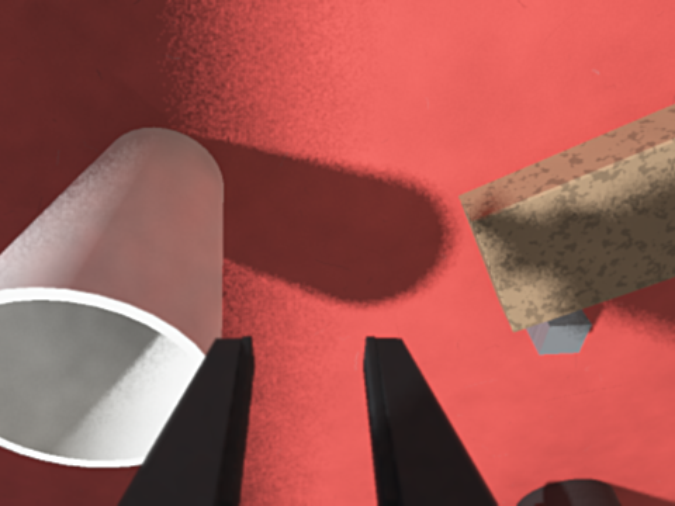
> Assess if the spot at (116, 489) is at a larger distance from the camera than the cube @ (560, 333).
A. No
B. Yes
B
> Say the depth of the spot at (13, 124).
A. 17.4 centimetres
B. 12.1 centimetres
A
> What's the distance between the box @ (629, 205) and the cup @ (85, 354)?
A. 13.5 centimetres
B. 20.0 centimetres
B
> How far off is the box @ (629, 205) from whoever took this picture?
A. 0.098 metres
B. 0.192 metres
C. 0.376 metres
B
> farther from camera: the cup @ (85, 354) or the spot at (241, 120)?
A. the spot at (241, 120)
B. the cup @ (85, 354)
A
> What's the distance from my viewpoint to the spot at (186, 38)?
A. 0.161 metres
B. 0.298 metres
A
